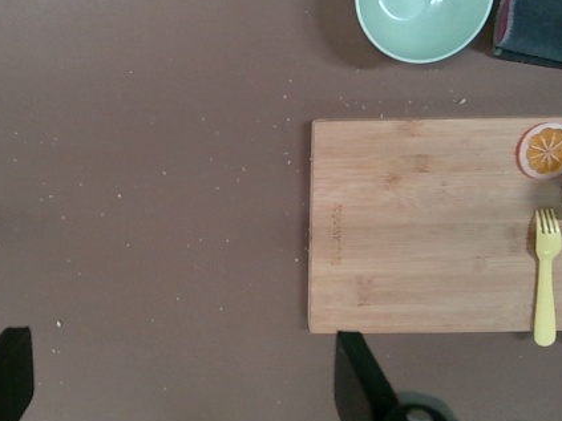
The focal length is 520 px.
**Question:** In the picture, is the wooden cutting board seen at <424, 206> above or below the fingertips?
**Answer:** Above.

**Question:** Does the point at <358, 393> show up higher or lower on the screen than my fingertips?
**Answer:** Lower.

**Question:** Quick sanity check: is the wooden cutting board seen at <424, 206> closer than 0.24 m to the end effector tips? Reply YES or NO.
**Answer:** NO.

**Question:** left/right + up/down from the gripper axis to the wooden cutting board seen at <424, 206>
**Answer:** 0.221 m right, then 0.034 m down.

